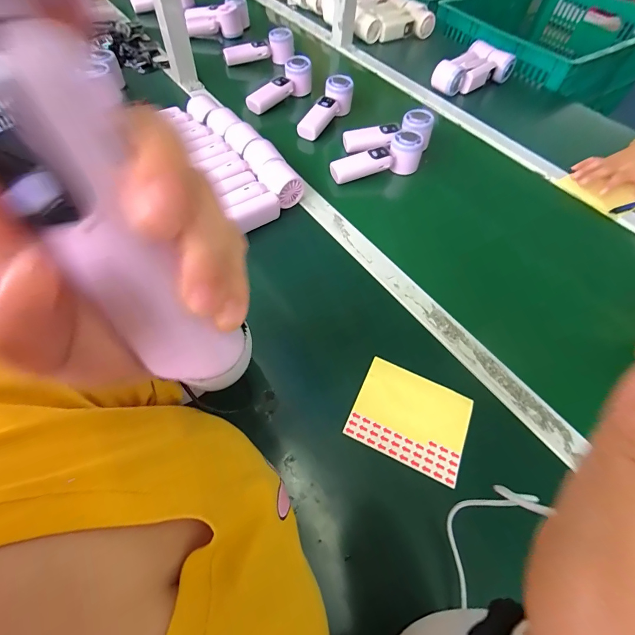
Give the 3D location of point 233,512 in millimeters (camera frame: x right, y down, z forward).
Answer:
(-56, 129, 217)

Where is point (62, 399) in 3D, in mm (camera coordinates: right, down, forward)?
(-146, 47, 187)

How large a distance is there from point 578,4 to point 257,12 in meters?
1.163

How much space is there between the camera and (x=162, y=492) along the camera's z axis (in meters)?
0.194

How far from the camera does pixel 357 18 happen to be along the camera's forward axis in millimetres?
861

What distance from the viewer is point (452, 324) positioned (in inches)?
16.89

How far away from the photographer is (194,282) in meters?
0.098

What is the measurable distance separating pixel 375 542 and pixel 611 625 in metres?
0.500

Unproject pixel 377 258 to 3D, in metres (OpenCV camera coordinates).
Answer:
(0.088, -0.085, 0.476)

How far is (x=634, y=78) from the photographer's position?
1.110 m

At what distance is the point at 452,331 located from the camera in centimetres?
42.3

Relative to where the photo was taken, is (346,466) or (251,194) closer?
(251,194)

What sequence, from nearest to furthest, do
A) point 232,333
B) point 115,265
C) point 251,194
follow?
point 115,265 < point 232,333 < point 251,194

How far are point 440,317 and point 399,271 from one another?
8.6 centimetres

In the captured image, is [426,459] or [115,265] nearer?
[115,265]

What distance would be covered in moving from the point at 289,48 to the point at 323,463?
0.935 m

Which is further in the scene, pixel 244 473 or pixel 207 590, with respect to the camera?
pixel 244 473

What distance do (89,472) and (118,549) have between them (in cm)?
4.1

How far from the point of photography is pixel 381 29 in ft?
2.870

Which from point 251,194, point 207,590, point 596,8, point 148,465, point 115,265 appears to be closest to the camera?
point 115,265

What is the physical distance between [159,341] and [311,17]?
1.258 m

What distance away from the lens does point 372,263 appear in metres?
0.477

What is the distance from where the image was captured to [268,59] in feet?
2.642
